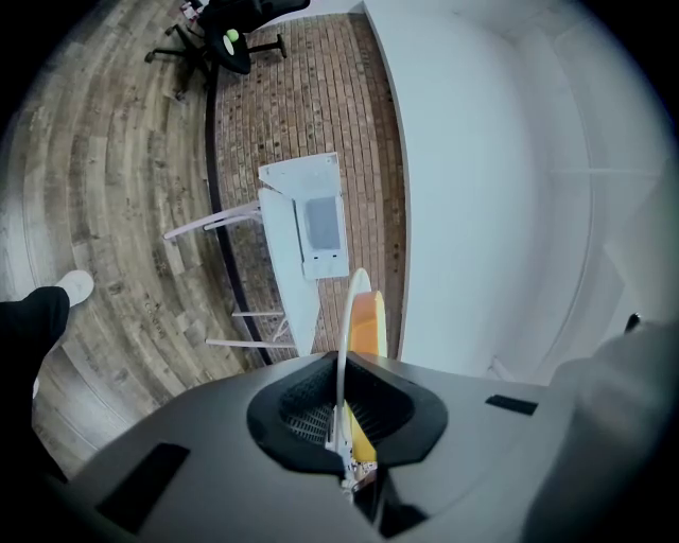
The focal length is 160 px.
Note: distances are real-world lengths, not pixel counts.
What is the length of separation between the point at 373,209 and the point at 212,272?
1.254 meters

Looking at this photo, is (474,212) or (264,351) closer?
(474,212)

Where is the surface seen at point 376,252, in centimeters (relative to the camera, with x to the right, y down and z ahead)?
(26.6, -13.9, 113.3)

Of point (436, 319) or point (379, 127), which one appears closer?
point (379, 127)

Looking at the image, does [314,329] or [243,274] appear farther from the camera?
[243,274]

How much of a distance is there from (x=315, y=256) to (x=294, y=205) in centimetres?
29.4

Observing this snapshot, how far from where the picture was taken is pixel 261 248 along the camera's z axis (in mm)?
1120

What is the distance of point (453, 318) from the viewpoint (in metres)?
1.139

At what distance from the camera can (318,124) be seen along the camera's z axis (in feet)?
2.793

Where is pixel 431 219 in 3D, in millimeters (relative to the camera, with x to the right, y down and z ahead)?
(583, -338, 908)

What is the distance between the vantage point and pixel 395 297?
1.241m

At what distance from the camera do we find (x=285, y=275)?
61.2cm

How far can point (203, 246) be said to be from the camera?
0.937 meters

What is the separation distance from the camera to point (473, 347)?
1250 millimetres

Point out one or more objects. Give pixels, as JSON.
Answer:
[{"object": "food", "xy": [367, 323]}]

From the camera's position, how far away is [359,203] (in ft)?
3.367

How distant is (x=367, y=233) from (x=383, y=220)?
0.147 metres

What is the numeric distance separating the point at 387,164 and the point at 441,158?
0.353m
